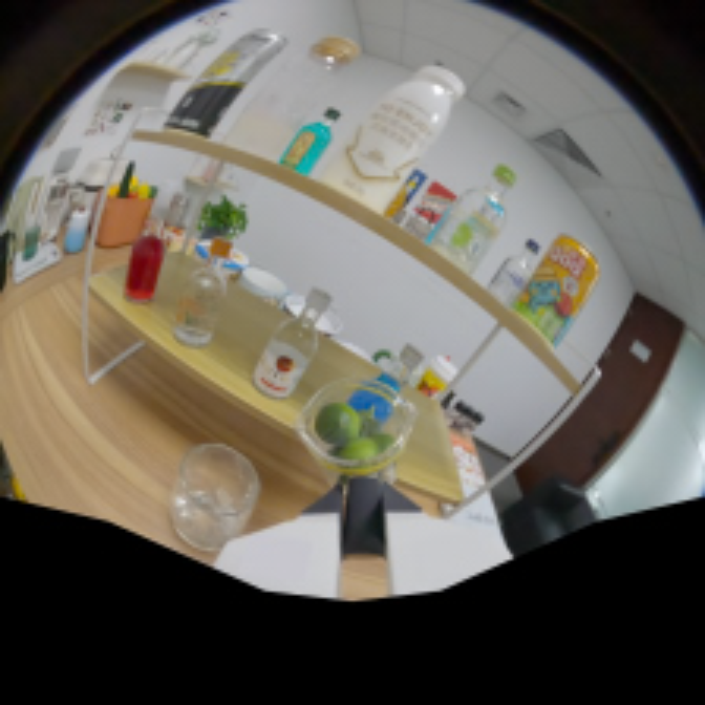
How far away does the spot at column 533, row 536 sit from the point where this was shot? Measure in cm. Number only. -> 108.1
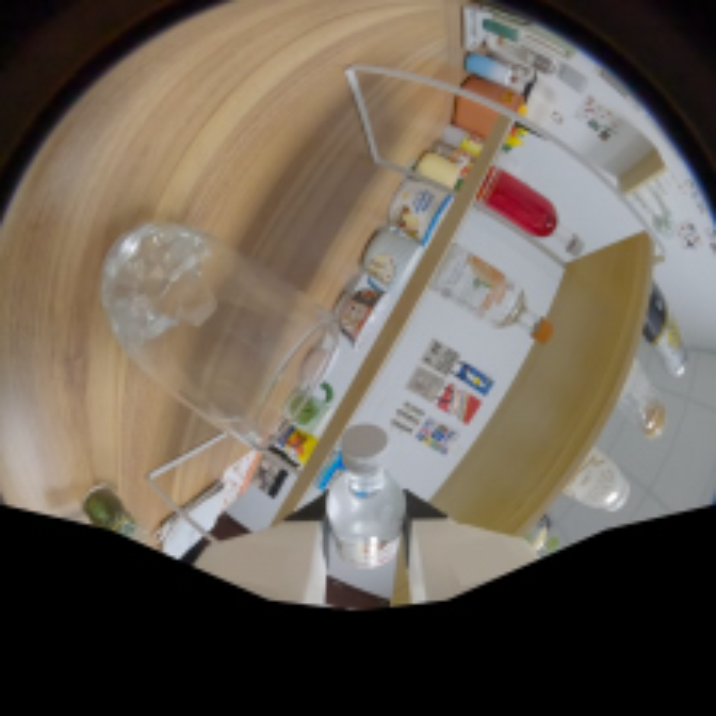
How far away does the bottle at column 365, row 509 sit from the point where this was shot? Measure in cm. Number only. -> 9.9
